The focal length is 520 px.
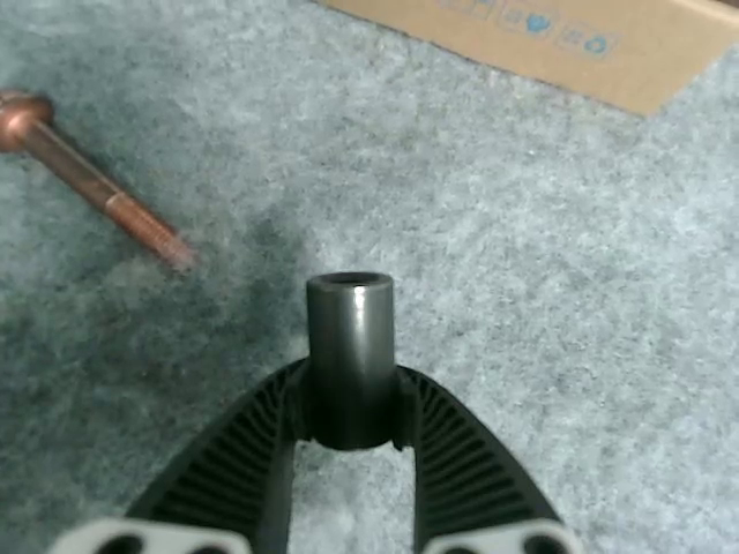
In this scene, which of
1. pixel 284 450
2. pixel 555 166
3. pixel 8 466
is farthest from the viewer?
pixel 555 166

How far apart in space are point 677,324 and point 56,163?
211mm

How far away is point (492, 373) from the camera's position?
0.556 feet

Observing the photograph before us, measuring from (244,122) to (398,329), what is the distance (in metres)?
0.09

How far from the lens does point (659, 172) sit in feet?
0.67

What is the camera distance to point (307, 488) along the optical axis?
148 mm

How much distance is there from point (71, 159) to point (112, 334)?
53 millimetres

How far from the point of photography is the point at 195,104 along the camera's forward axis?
0.17 meters

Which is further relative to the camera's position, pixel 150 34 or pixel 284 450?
pixel 150 34

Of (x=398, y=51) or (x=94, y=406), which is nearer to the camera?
(x=94, y=406)

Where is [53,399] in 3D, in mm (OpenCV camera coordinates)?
(-89, 33, 141)

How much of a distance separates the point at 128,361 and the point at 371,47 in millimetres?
136

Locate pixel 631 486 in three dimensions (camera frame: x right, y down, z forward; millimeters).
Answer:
(80, 67, 168)

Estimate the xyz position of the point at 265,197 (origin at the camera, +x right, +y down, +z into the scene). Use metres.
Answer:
(-0.038, -0.026, 0.168)

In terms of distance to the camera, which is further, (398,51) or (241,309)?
(398,51)

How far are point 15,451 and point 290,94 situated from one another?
135 mm

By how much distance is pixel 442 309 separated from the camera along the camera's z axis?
172 mm

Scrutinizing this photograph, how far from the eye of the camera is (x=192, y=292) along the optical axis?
0.509ft

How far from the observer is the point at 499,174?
0.619ft

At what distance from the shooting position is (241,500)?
8.3cm

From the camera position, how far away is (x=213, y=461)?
91 mm

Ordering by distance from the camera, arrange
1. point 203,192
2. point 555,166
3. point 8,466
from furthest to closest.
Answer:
1. point 555,166
2. point 203,192
3. point 8,466

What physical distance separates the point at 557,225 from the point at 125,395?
150mm
